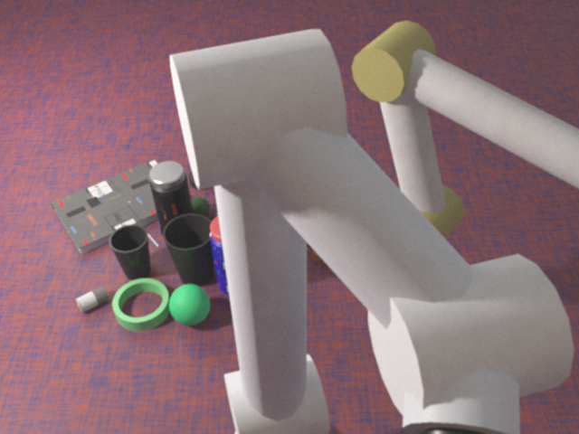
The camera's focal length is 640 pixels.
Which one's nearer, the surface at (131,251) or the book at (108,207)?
The surface at (131,251)
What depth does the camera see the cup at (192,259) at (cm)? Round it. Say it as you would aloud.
One hundred six centimetres
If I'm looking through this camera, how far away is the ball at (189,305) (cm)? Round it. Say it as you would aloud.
One hundred one centimetres
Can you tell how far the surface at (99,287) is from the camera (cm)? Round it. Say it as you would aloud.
One hundred nine centimetres
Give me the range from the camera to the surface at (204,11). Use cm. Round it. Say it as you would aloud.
One hundred eighty-nine centimetres
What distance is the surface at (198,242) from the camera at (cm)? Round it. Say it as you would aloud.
One hundred thirteen centimetres
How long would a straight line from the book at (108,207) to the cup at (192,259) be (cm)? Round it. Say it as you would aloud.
Twenty-nine centimetres
